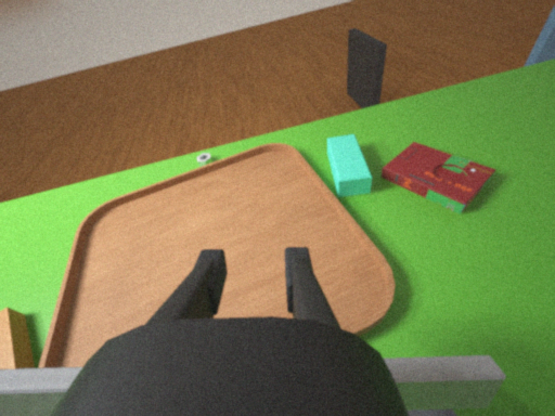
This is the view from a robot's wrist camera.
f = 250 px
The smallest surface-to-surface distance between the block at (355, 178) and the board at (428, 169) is 2 cm.
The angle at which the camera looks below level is 46 deg.
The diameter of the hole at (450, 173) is 3 cm.
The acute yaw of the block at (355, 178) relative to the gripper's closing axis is 89 deg.
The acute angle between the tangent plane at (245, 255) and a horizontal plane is 0 deg.
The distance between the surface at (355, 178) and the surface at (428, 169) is 8 cm.
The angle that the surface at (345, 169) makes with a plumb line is 90 deg.
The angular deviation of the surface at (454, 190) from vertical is 90 deg.
